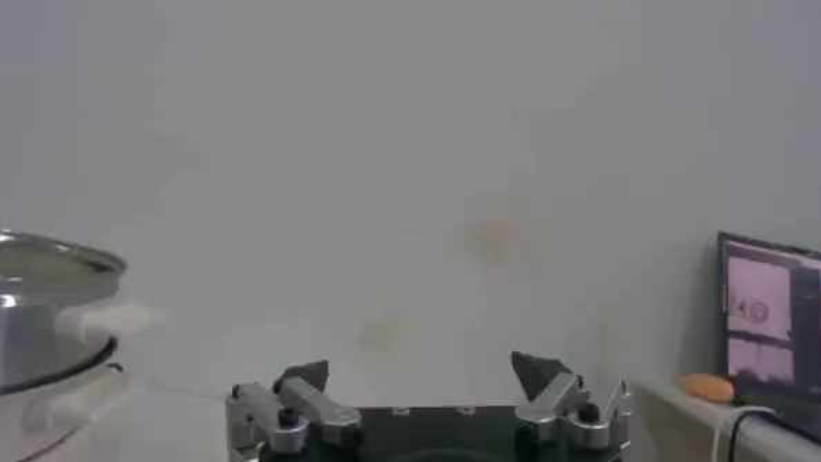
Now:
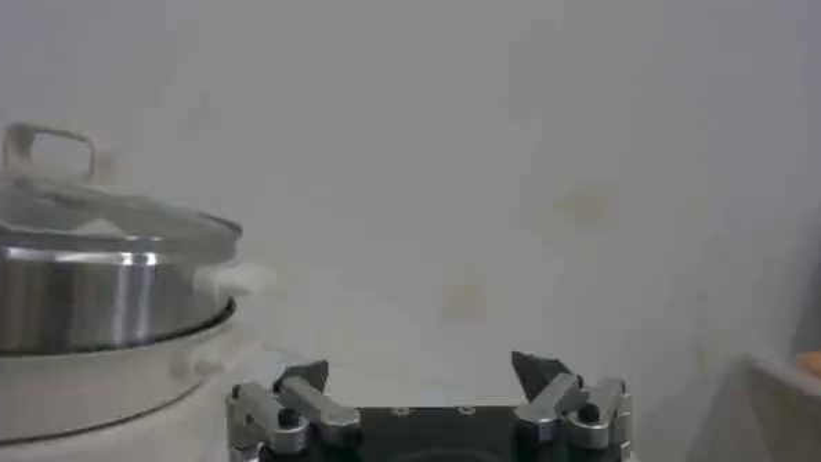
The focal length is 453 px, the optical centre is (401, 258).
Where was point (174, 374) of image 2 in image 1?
[27, 428]
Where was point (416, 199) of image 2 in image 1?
[327, 233]
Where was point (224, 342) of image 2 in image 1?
[95, 389]
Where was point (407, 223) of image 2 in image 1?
[318, 257]
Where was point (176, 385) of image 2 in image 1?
[30, 440]
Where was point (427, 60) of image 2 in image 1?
[338, 98]
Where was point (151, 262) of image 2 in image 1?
[9, 304]
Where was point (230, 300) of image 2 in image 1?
[110, 342]
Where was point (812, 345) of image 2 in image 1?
[689, 366]
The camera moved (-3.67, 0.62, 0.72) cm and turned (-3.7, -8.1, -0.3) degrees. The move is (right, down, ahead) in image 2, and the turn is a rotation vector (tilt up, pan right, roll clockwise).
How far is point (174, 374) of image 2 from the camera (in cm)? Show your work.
Match in image 1: (27, 428)
Lens distortion: small
Without the rotation = (27, 428) rotated by (3.7, 8.1, 0.3) degrees = (129, 379)
Parallax in x = 129 - 174 = -45 px
Pixels from centre = 129 - 401 = -272 px
Depth = (focal length * move right - pixels from centre * move ahead) / parallax = (453 * (-3.67) - (-272) * 0.72) / (-45) = (-1662.51 - (-195.84)) / (-45) = -1466.67 / (-45) = 32.6 cm
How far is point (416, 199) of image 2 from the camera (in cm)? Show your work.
Match in image 1: (327, 233)
Lens distortion: small
Without the rotation = (327, 233) rotated by (3.7, 8.1, 0.3) degrees = (392, 204)
Parallax in x = 392 - 416 = -24 px
Pixels from centre = 392 - 401 = -9 px
Depth = (focal length * move right - pixels from centre * move ahead) / parallax = (453 * (-3.67) - (-9) * 0.72) / (-24) = (-1662.51 - (-6.48)) / (-24) = -1656.03 / (-24) = 69.0 cm
